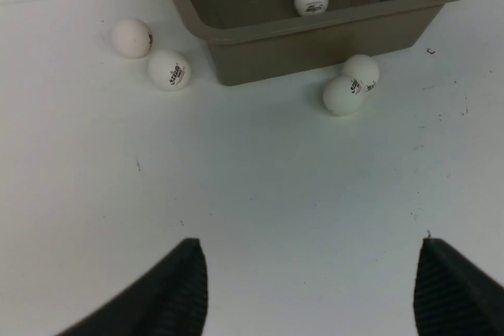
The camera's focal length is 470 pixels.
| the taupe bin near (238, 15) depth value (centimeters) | 55.6 |
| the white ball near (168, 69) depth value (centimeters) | 45.2 |
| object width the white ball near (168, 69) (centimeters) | 4.0 |
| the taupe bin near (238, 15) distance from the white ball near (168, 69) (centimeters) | 14.3 |
